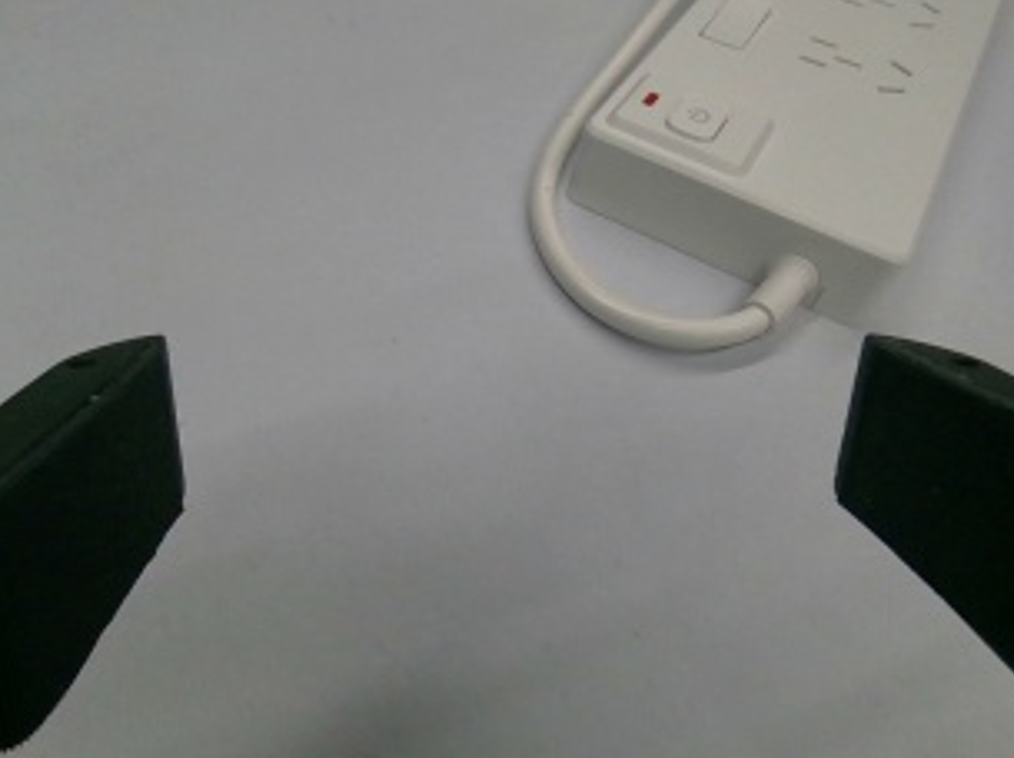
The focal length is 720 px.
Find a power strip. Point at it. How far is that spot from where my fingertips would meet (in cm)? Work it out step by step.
Where the fingertips would meet: at (526, 372), depth ≈ 11.2 cm
Power strip: at (769, 137), depth ≈ 19.5 cm
Ahead = object depth - fingertip depth = 19.5 - 11.2 = 8.3 cm
Right of the fingertips ≈ 7.3 cm
Down from the fingertips ≈ -6.2 cm
Straight-line distance = sqrt(ahead^2 + right^2 + down^2) = sqrt(8.3^2 + 7.3^2 + (-6.2)^2) = 12.7 cm
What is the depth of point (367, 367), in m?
0.175
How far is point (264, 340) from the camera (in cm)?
17.8
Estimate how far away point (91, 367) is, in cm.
8.3
